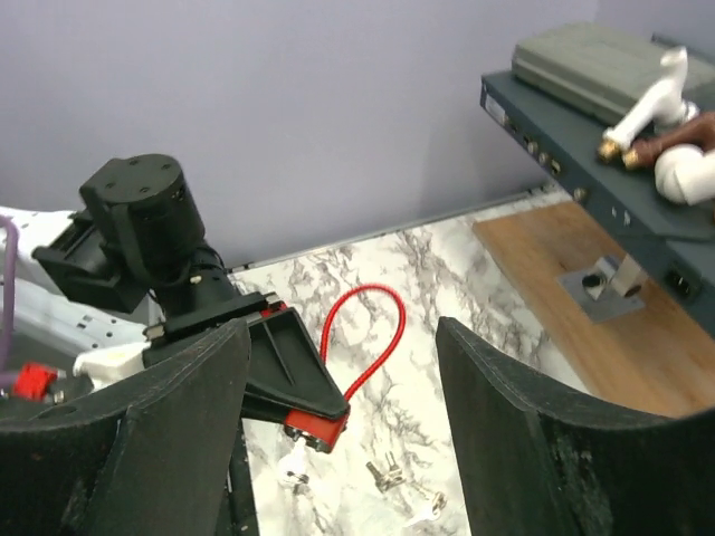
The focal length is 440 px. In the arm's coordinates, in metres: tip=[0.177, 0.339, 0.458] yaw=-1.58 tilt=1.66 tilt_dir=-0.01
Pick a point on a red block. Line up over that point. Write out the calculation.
Red block: at (314, 427)
Going straight down, the gripper lands: below the picture
Error right in the picture ≈ -0.025 m
Error up in the picture ≈ 0.030 m
Picture right, in the arm's axes = (cos(yaw), sin(yaw)) = (cos(-1.58), sin(-1.58)) = (-0.009, -1.000)
Picture up, in the arm's axes = (-sin(yaw), cos(yaw)) = (1.000, -0.009)
Move = error right * picture right + error up * picture up = -0.025 * (-0.009, -1.000) + 0.030 * (1.000, -0.009) = (0.030, 0.025) m
New position = tip + move = (0.177, 0.339) + (0.030, 0.025) = (0.207, 0.364) m
Length of the move = sqrt(0.030^2 + 0.025^2) = 0.039 m
Lined up to begin with (within 0.02 m)? 0.039 >= 0.02, so no
